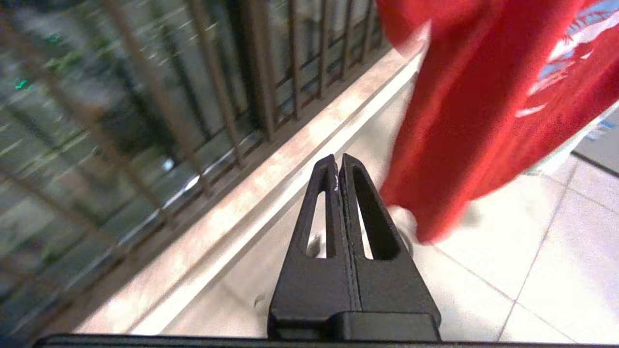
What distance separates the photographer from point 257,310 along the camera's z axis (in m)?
1.038

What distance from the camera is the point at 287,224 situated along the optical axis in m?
1.178

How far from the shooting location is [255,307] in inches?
41.02

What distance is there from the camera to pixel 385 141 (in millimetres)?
1400

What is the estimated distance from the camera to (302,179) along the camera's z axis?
106.9cm
